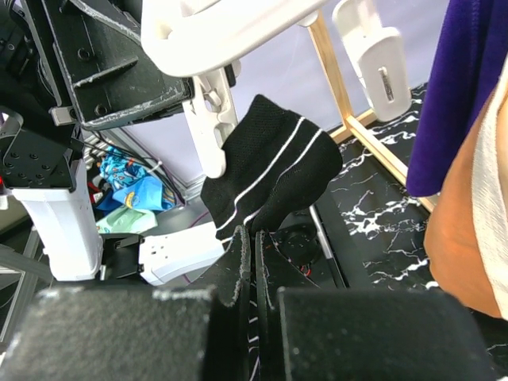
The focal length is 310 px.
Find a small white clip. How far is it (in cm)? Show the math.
Position in the image: (210, 114)
Edges: (191, 130), (237, 118)
Apparent span = sqrt((237 - 191)**2 + (130 - 118)**2) = 48 px
Real span ~ 2.2 cm
Distance from the camera = focal length * real span / apparent span = 310 * 2.2 / 48 = 14.2 cm
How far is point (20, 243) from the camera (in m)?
2.407
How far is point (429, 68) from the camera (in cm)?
65.1
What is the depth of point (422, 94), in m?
0.619
